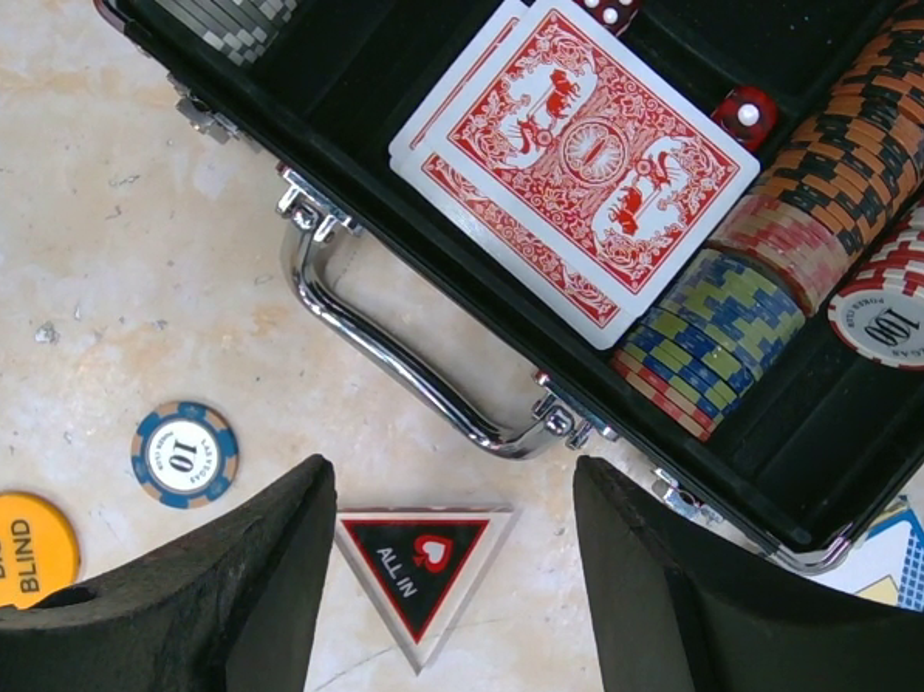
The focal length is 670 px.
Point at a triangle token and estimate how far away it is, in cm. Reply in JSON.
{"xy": [417, 568], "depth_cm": 24.8}
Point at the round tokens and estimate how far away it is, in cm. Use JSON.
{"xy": [184, 455], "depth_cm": 24.8}
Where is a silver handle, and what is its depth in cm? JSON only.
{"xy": [396, 355], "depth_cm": 23.7}
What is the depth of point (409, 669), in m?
0.25
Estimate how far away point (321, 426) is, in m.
0.25
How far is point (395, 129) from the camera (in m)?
0.21
